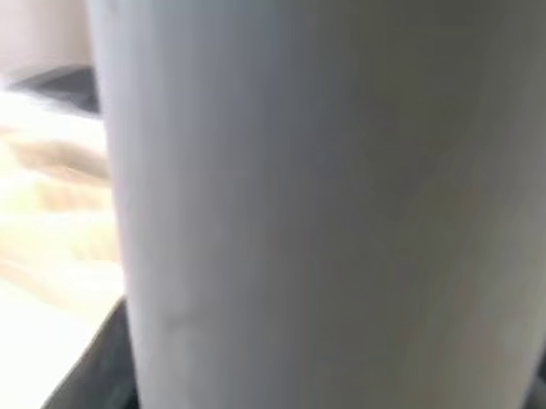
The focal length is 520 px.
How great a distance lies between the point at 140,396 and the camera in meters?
0.058

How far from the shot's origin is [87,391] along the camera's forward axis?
5.9 cm

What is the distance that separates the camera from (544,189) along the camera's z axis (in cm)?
4.7

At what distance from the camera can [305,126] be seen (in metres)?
0.041

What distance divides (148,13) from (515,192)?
34mm

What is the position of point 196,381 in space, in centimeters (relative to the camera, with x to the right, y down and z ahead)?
(-0.8, 1.9, 5.4)

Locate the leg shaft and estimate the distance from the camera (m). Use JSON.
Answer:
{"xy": [339, 227], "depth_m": 0.044}

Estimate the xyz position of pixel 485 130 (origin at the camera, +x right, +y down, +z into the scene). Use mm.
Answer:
(16, -6, 42)

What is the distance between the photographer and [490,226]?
4.6cm

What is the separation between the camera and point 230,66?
0.133 ft

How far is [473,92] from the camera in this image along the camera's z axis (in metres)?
0.040

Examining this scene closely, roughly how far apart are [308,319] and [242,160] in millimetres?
16

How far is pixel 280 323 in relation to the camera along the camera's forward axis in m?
0.048
